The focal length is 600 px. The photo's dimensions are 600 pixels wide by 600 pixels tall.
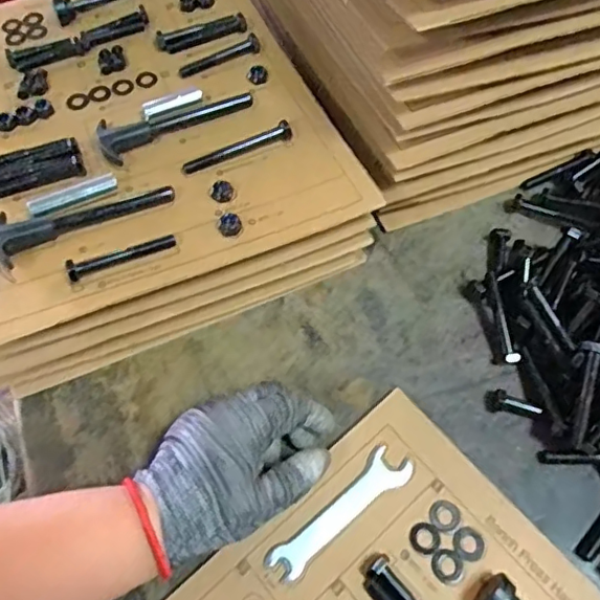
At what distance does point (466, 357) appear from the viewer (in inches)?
19.00

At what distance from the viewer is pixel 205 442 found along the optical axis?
38.6 cm

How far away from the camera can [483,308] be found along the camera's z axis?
1.624 ft

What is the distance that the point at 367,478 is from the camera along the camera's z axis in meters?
0.43

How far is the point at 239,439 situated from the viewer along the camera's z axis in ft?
1.26

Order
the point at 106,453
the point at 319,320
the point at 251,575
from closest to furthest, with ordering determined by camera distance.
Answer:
the point at 251,575 < the point at 106,453 < the point at 319,320

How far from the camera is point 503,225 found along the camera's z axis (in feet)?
1.75

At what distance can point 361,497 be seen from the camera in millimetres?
423

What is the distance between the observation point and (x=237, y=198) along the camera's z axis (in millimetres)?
448

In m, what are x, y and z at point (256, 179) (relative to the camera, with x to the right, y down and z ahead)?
(-0.034, -0.094, 0.458)

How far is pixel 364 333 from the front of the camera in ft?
1.61

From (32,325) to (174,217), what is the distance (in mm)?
122

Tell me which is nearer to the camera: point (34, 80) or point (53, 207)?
point (53, 207)

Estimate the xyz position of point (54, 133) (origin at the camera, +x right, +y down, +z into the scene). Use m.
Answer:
(-0.201, -0.137, 0.471)

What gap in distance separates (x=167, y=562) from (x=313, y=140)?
317 mm

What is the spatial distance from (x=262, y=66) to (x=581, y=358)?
34.1cm

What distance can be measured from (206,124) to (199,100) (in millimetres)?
26

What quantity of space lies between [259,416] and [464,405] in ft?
0.54

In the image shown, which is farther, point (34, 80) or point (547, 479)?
point (34, 80)

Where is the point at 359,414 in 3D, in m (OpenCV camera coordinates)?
(0.043, 0.082, 0.455)

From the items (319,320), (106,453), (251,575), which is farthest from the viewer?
(319,320)

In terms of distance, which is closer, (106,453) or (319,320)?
(106,453)

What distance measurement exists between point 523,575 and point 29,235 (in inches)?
15.54
